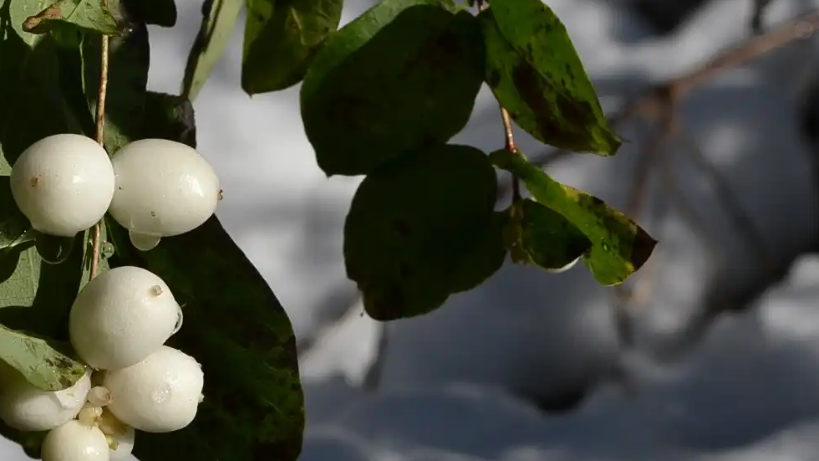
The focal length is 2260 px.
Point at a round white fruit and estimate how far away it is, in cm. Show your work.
Location: (123, 318)
Endpoints: (75, 346), (168, 289)
Size in the image = sqrt((168 - 75)**2 + (346 - 289)**2) = 109 px
Real size ~ 1.1 cm
Distance = focal length * real size / size in the image = 2260 * 1.1 / 109 = 22.8 cm
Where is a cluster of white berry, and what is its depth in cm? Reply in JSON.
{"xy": [110, 301], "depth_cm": 21.9}
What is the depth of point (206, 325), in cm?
24.3
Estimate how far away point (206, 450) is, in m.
0.245
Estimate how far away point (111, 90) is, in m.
0.241
